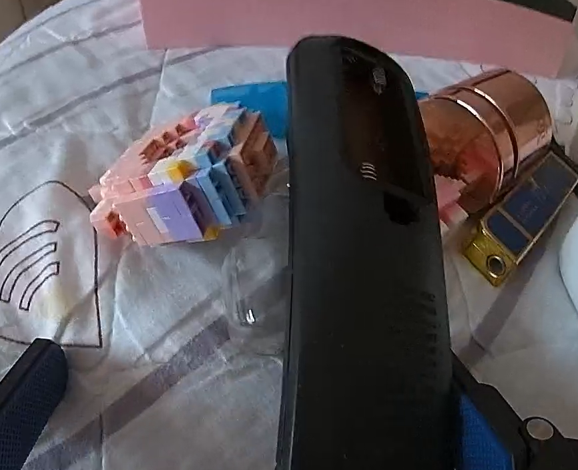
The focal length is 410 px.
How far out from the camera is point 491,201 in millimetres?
124

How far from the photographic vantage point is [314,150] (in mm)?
92

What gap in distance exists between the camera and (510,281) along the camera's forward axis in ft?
0.401

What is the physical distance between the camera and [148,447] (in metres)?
0.082

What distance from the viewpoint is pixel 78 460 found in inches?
3.02

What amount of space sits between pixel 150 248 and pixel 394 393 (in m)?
0.080

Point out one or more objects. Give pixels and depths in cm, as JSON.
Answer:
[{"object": "blue-and-gold box", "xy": [526, 213], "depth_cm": 12.6}, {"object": "copper canister", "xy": [486, 133], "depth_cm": 11.3}, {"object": "pastel block model", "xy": [179, 179], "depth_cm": 10.2}, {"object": "long black remote-like case", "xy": [362, 320], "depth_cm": 7.7}]

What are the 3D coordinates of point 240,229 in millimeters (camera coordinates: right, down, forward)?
(-15, -2, 124)

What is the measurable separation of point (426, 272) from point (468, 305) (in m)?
0.041

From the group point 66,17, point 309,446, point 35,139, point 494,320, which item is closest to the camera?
point 309,446

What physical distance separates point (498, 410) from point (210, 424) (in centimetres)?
6.5

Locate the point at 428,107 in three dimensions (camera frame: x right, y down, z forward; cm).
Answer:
(4.6, -4.0, 12.2)

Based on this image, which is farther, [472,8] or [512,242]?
[472,8]

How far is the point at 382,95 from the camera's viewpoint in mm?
102

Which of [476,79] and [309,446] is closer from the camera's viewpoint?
[309,446]

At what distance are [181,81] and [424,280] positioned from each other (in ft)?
0.472

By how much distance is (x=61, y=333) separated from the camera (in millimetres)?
96

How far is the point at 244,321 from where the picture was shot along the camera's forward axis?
106 mm
